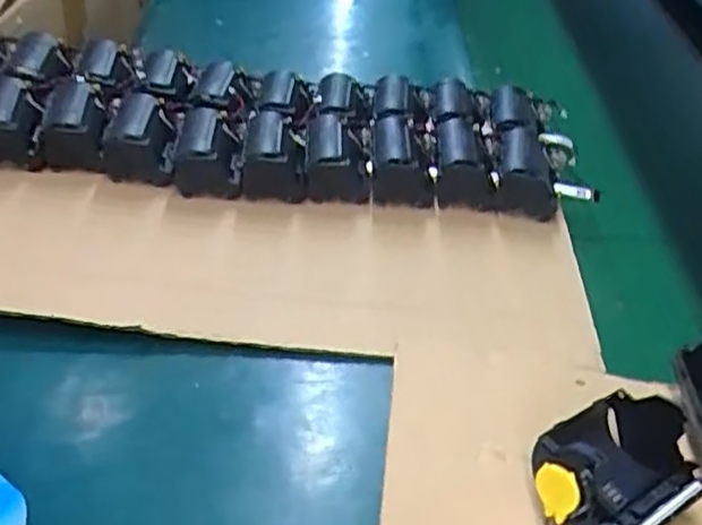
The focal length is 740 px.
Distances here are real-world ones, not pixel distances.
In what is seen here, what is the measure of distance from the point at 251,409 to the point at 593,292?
0.27 metres

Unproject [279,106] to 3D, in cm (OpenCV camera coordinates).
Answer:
(-5.4, -11.7, 55.7)

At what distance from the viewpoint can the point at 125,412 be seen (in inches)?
16.58

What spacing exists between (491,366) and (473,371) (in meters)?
0.01

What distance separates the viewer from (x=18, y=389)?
0.43 meters

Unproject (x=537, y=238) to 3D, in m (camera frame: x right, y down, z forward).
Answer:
(0.131, -0.017, 0.521)

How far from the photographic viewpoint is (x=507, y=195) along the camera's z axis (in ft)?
1.74

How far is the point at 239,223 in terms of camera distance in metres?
0.53

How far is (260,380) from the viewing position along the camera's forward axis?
435 mm

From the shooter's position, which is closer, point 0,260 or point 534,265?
point 534,265

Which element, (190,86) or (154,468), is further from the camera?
(190,86)

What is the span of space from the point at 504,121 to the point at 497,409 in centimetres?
27.5

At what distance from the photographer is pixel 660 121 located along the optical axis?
78.2 cm

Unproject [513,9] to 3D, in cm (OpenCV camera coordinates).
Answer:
(20.2, -31.4, 91.8)

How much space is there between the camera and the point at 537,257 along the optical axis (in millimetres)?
508

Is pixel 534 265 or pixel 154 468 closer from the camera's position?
pixel 154 468

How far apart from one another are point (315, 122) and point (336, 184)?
0.05 metres

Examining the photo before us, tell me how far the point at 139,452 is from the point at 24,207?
0.898 feet

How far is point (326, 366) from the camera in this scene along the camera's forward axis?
1.454ft

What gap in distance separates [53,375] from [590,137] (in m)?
0.46

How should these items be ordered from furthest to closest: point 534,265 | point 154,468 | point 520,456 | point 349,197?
point 349,197 > point 534,265 > point 154,468 > point 520,456

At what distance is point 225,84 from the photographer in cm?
54.7

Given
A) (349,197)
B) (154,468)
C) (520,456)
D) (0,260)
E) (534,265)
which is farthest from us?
(0,260)
